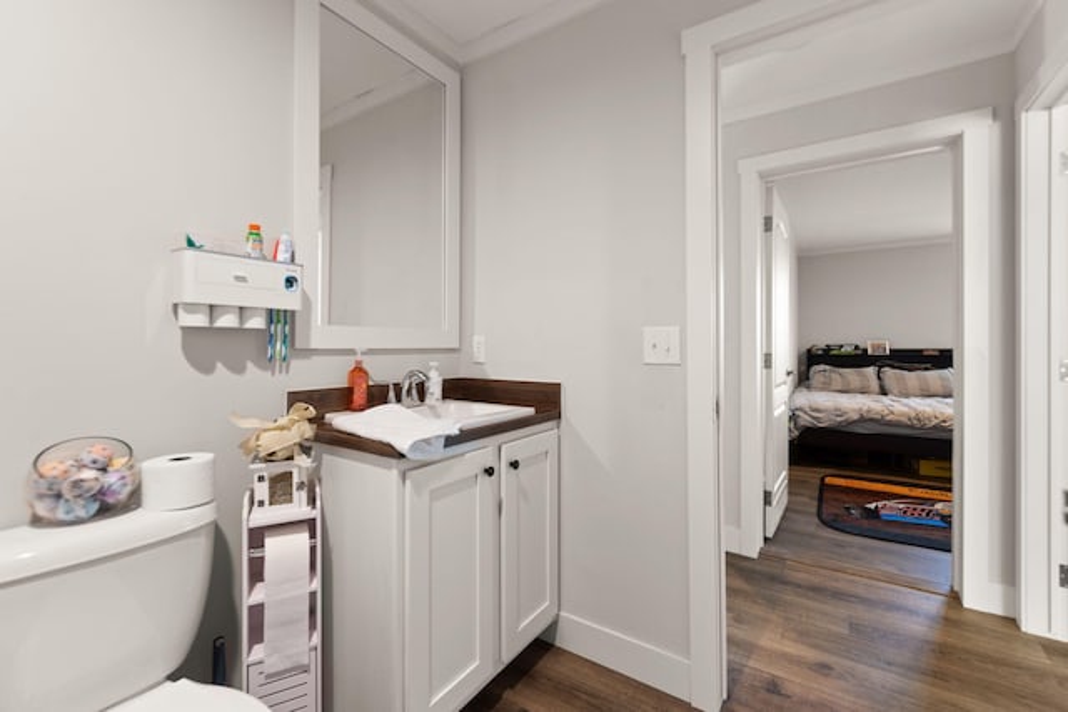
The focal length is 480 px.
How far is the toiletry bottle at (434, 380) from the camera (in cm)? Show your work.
Edges: (435, 361), (433, 404)
True size parallel to the image plane ≈ 15.1 cm
Apparent size = sqrt((435 - 433)^2 + (404 - 361)^2) = 43 px
Distance = focal length * true size / apparent size = 480 * 15.1 / 43 = 168.6 cm
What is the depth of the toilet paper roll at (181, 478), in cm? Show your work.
Edges: (140, 481), (214, 481)
True size parallel to the image plane ≈ 16.1 cm
Apparent size = 214 - 140 = 74 px
Distance = focal length * true size / apparent size = 480 * 16.1 / 74 = 104.4 cm
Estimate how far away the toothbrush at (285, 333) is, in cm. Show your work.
Edges: (286, 310), (284, 363)
True size parallel to the image plane ≈ 15.0 cm
Apparent size = sqrt((286 - 284)^2 + (363 - 310)^2) = 53 px
Distance = focal length * true size / apparent size = 480 * 15.0 / 53 = 135.8 cm
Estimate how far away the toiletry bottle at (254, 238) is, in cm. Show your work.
Edges: (254, 222), (255, 257)
True size parallel to the image plane ≈ 9.4 cm
Apparent size = sqrt((255 - 254)^2 + (257 - 222)^2) = 35 px
Distance = focal length * true size / apparent size = 480 * 9.4 / 35 = 128.9 cm
